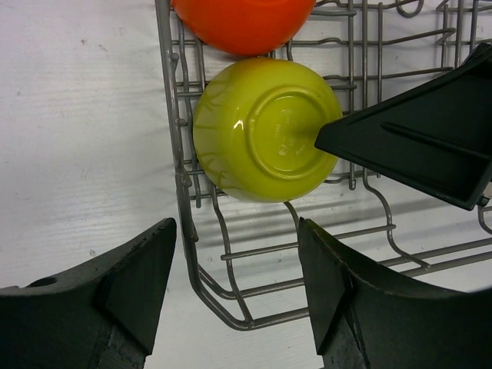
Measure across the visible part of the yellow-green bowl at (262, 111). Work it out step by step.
True size ≈ 9.4 cm
Opposite edges: (259, 200), (274, 59)
Size in the image = √((274 - 259)² + (200 - 59)²) = 142 px
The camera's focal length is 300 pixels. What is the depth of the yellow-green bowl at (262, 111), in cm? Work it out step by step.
Depth = focal length × true size / size in the image = 300 × 9.4 / 142 = 19.9 cm
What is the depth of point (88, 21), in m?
0.20
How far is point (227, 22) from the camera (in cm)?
19.1
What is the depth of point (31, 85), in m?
0.20
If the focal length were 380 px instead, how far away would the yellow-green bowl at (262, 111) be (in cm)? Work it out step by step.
Depth = focal length × true size / size in the image = 380 × 9.4 / 142 = 25.2 cm
